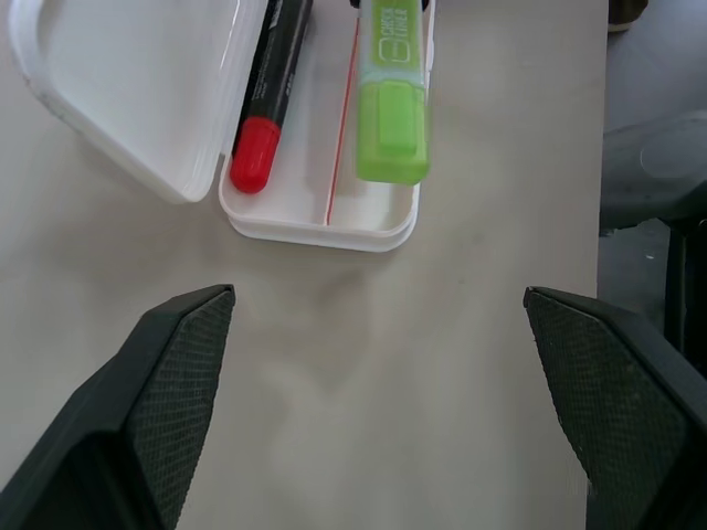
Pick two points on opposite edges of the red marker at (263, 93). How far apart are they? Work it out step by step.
Actual size: about 1.8 cm
Opposite edges: (247, 89), (288, 99)
Apparent size = sqrt((288 - 247)^2 + (99 - 89)^2) = 42 px
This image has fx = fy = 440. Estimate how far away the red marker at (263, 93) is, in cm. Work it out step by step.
Depth = focal length * actual size / apparent size = 440 * 1.8 / 42 = 18.9 cm
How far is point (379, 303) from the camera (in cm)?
19.2
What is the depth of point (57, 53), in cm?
10.9
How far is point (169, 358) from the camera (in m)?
0.067
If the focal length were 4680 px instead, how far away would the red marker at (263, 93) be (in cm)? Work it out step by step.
Depth = focal length * actual size / apparent size = 4680 * 1.8 / 42 = 200.6 cm
